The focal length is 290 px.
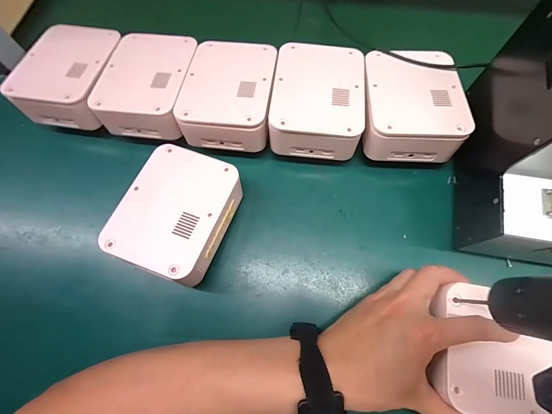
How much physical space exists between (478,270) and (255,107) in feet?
0.926

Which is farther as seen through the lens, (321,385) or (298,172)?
(298,172)

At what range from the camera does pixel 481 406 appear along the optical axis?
0.216 meters

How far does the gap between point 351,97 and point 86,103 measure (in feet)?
0.943

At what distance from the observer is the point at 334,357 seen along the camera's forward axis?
0.726ft

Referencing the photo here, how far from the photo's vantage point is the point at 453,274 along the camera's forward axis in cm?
25.6

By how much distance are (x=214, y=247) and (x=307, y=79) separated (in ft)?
0.679

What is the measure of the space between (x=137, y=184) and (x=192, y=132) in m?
0.082

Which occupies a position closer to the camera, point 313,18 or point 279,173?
point 279,173

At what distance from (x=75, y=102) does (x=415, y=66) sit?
14.72 inches

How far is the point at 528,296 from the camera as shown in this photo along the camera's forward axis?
15.8 centimetres

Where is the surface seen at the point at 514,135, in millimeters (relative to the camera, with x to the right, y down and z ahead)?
(234, -70, 287)

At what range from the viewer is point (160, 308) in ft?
1.014

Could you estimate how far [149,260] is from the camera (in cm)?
28.4

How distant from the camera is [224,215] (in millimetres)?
299

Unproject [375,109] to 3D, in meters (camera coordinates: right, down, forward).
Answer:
(0.102, -0.100, 0.303)

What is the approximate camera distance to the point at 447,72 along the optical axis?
0.321 metres

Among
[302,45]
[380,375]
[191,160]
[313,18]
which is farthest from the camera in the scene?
[313,18]

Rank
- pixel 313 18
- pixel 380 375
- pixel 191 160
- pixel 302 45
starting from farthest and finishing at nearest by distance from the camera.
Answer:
pixel 313 18, pixel 302 45, pixel 191 160, pixel 380 375

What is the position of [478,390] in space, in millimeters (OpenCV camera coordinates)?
(156, 141, 221)

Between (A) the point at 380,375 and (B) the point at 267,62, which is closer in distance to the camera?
(A) the point at 380,375

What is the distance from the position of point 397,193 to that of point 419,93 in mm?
108

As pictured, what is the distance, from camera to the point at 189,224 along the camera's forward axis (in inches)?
11.05
